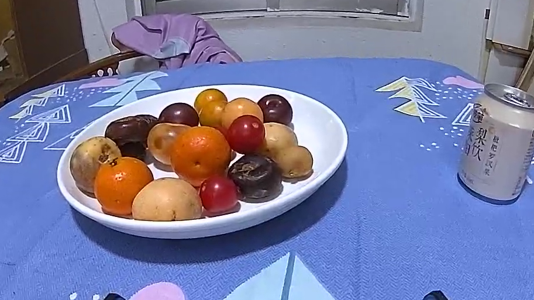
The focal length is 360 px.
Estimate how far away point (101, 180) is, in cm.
24.2
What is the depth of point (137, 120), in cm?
29.8
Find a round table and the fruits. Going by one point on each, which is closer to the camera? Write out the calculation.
Round table: at (333, 264), depth ≈ 22.9 cm
Fruits: at (187, 152), depth ≈ 26.4 cm
Compare the depths: 22.9 < 26.4
Answer: round table
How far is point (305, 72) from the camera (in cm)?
53.4
